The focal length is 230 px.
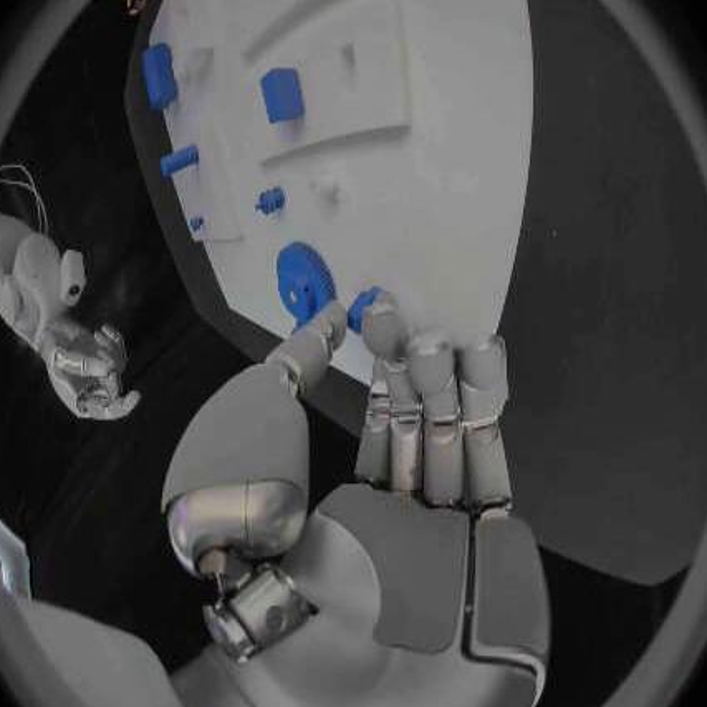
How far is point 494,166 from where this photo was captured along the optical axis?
0.245 feet

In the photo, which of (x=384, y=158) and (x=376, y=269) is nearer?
(x=384, y=158)

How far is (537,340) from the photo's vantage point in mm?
109

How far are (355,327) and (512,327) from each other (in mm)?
98

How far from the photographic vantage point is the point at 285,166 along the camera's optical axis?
136 mm

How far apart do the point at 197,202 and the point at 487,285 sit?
0.990ft

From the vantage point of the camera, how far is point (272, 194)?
0.478 ft

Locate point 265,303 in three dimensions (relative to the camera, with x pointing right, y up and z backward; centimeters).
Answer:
(-10.9, 5.0, -26.7)

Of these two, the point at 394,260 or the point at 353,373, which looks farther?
the point at 353,373

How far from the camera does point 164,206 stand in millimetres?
361

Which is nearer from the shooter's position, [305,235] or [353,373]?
[305,235]

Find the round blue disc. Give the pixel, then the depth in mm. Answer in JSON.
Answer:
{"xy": [300, 277], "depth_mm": 169}

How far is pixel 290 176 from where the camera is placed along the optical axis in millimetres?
139

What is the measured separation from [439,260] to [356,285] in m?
0.07

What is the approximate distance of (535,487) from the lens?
166mm

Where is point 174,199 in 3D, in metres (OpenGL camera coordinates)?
(-0.331, 0.232, -0.304)

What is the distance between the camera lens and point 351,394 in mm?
272

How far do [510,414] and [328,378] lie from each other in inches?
8.07
